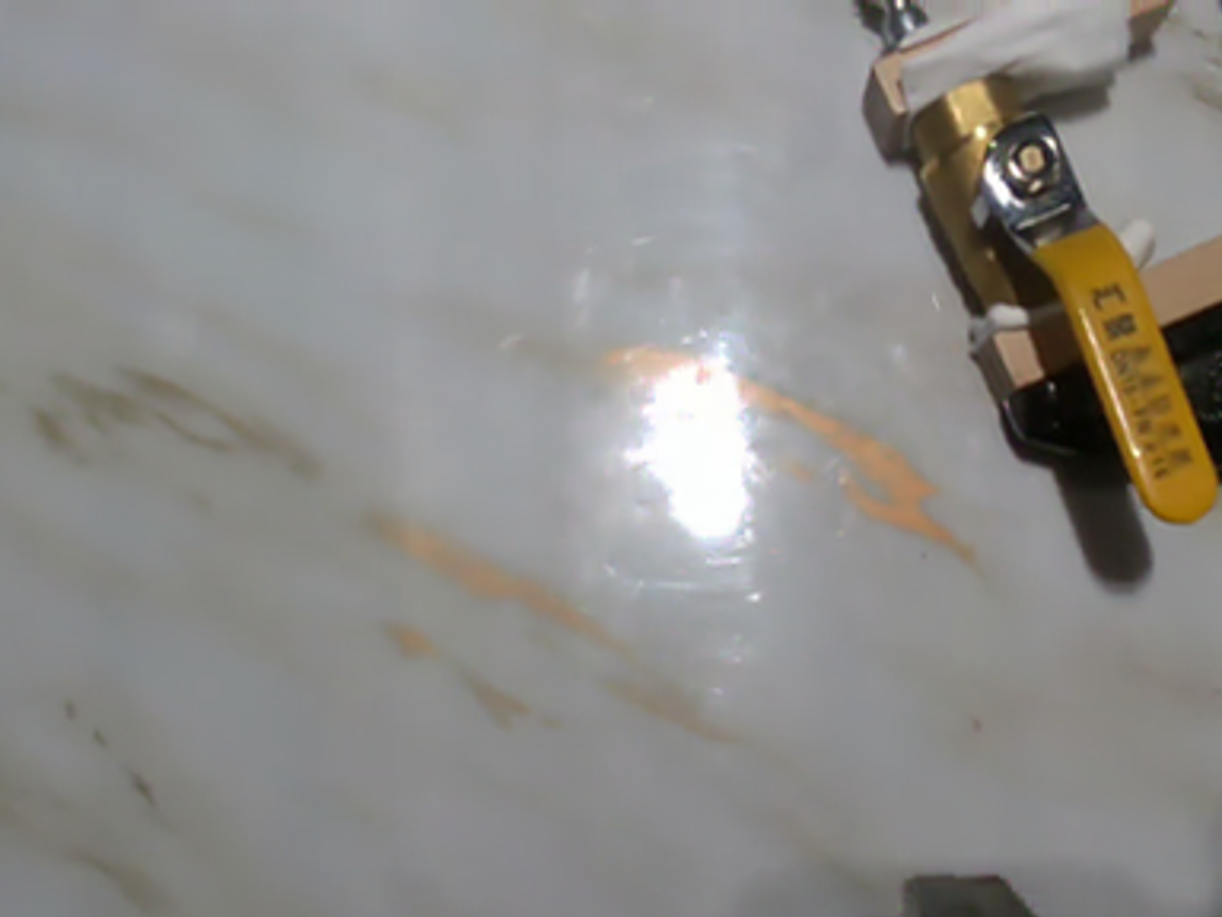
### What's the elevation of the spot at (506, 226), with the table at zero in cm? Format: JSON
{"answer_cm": 0.0}

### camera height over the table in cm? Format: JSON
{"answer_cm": 36.7}

